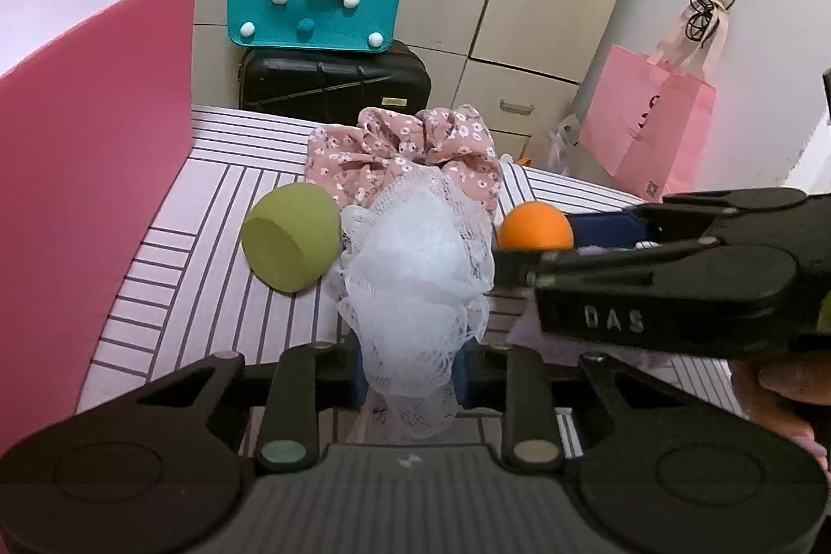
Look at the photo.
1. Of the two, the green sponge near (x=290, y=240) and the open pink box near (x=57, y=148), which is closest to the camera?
The open pink box is nearer the lens.
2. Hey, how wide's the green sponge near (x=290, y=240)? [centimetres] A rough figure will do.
It's about 4 centimetres across.
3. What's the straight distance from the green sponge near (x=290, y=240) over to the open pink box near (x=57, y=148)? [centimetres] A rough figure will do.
Just about 9 centimetres.
